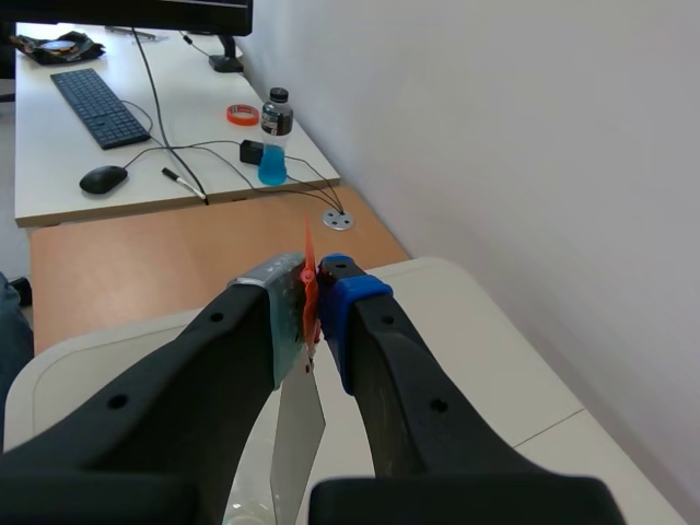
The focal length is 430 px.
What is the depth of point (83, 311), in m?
0.72
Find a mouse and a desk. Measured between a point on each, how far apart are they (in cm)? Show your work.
Mouse: pixel (103, 179), depth ≈ 89.8 cm
Desk: pixel (66, 163), depth ≈ 94.2 cm
Gap across the image ≈ 12.0 cm
Depth gap = 94.2 − 89.8 = 4.4 cm
Distance = √(gap across the image² + depth gap²) = √(12.0² + 4.4²) = 12.8 cm
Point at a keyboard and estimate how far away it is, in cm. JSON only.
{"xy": [101, 103], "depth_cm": 112.1}
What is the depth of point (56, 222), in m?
0.84
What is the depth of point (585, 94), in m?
0.55
